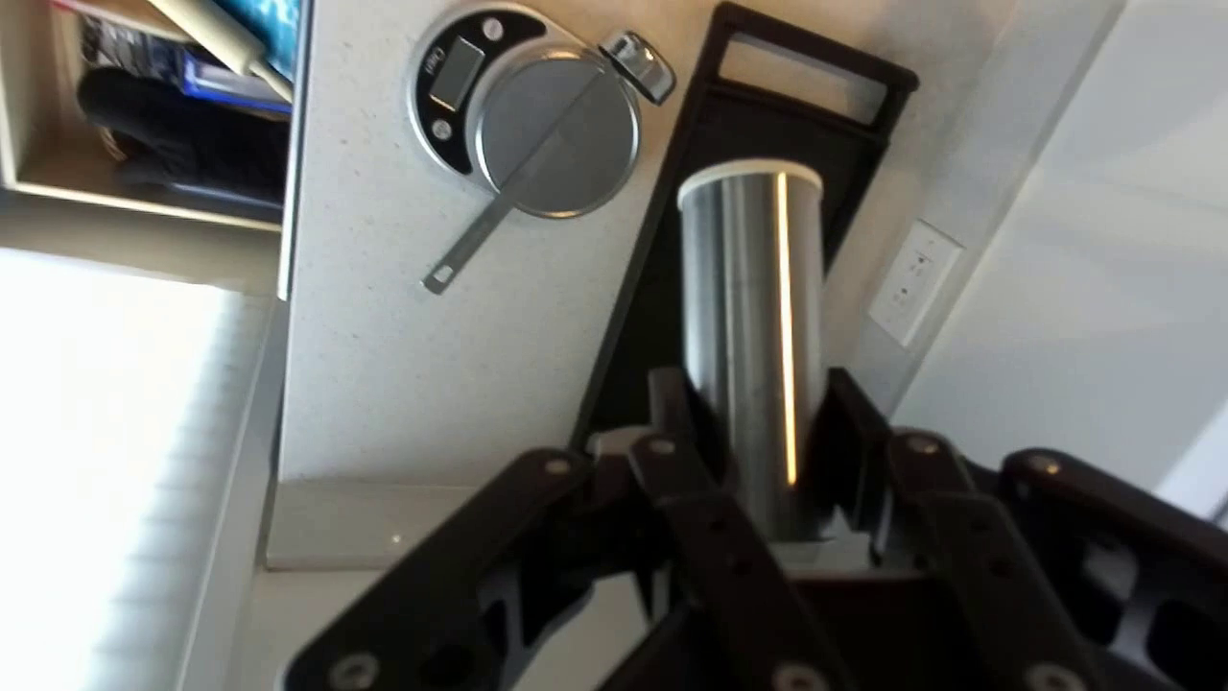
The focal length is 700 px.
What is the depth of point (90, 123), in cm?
108.5
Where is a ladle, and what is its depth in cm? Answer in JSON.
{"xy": [485, 226], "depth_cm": 62.1}
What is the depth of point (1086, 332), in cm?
61.9
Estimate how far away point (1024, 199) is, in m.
0.683
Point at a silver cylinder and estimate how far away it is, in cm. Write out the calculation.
Position in the image: (754, 327)
Opposite edges: (682, 352), (821, 349)
Size in the image = √((821 - 682)² + (352 - 349)²) = 139 px
Real size ≈ 3.1 cm
Distance from the camera = focal length × real size / size in the image = 700 × 3.1 / 139 = 15.6 cm
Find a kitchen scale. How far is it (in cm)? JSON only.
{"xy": [524, 115], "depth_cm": 58.5}
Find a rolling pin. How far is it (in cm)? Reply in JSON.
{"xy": [207, 34], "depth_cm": 101.5}
